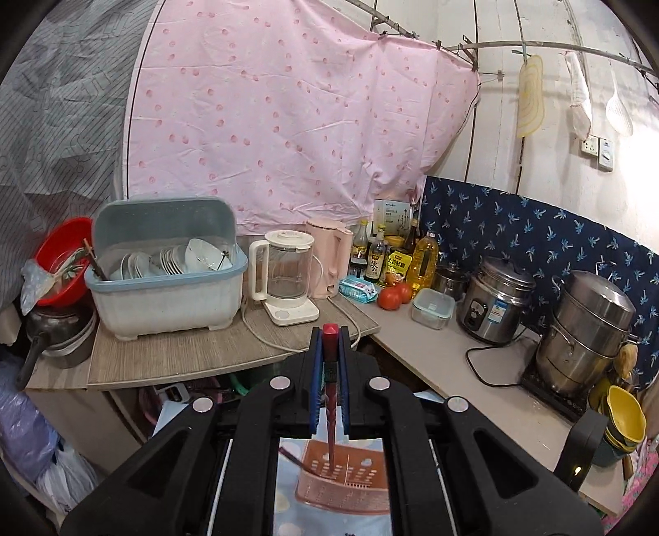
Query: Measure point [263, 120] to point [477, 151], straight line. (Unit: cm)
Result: 99.8 cm
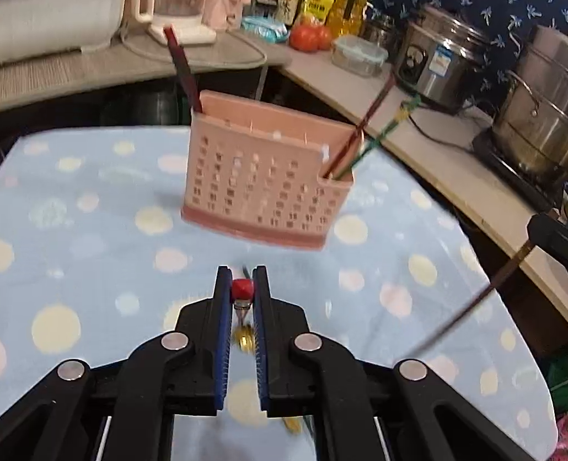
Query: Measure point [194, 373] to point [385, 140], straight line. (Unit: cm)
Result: 63.7 cm
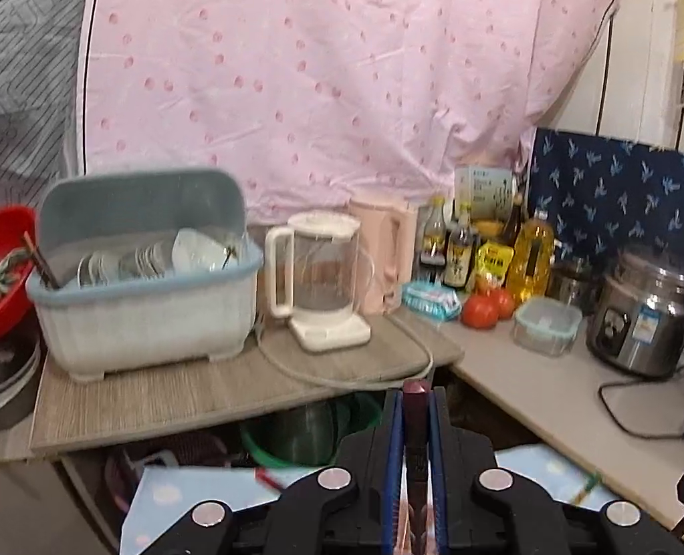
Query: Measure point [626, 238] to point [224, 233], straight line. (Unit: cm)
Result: 104.2 cm
